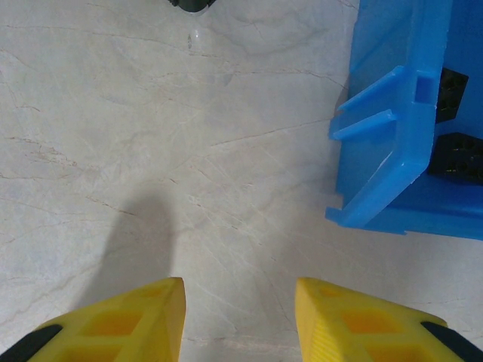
The blue bin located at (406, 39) is located 130 millimetres from the end effector's fingertips.
